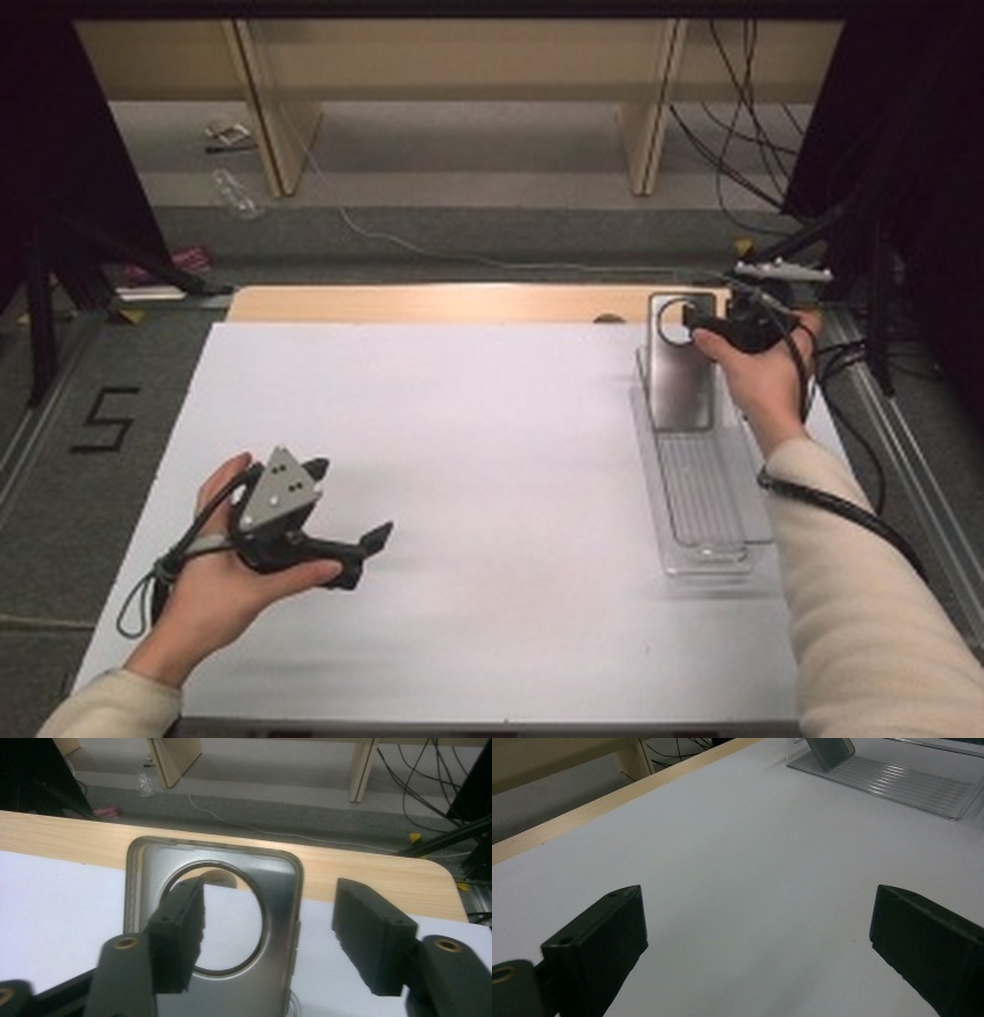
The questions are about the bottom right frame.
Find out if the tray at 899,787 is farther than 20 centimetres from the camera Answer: Yes.
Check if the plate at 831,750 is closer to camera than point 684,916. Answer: No.
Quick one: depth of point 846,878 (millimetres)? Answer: 257 millimetres.
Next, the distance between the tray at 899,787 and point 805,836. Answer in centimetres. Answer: 18.5 centimetres.
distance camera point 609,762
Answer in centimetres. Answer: 219.7 centimetres.
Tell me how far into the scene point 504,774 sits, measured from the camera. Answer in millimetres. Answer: 1179 millimetres.
